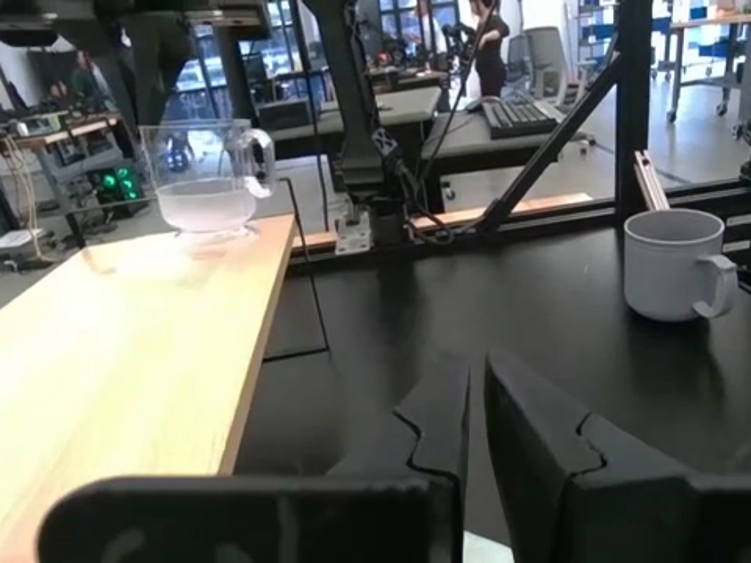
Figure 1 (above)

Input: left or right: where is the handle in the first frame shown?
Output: right
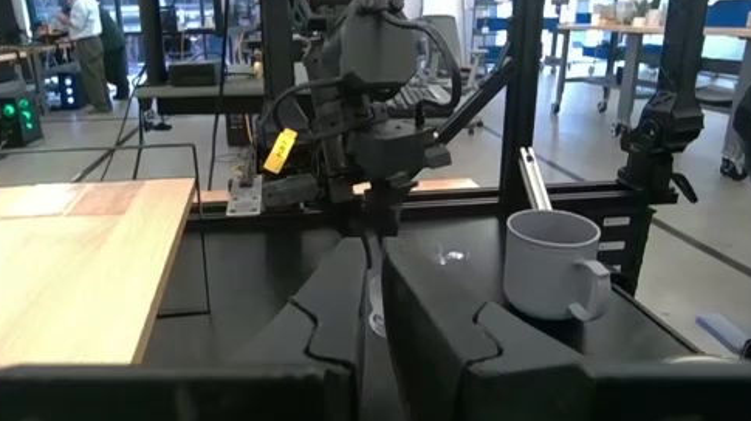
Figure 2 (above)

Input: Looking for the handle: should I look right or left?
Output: right
